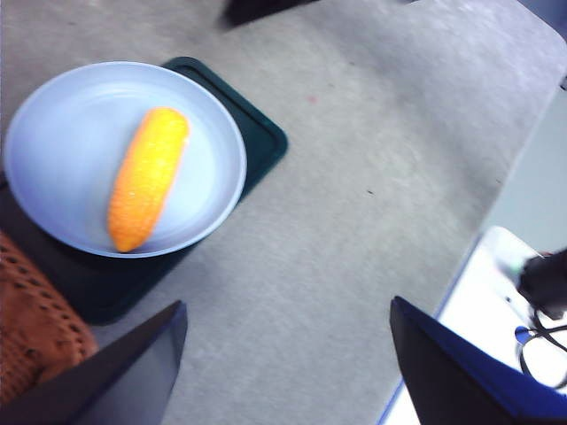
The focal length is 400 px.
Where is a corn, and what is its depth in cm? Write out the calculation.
Position in the image: (148, 177)
Edges: (117, 248), (173, 109)
Size in pixels = sqrt((173 - 117)**2 + (248 - 109)**2) = 150 px
Physical size ~ 14.4 cm
Depth = focal length * physical size / size in pixels = 400 * 14.4 / 150 = 38.4 cm
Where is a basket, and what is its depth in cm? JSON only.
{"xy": [32, 332], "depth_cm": 29.1}
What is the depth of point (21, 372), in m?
0.294
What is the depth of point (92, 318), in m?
0.328
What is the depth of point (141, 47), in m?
0.459
